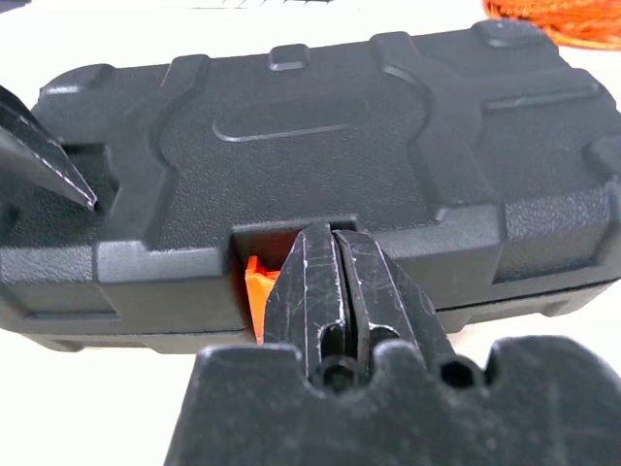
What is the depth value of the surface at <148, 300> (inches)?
It's 4.6 in away.
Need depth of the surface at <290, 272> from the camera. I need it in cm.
Maybe 7.7 cm.
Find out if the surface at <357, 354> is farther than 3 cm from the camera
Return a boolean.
true
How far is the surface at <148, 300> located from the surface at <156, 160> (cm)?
roughly 5.0 cm
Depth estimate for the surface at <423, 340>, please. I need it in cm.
It's about 6.0 cm away.
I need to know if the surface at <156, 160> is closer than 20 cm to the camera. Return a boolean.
true
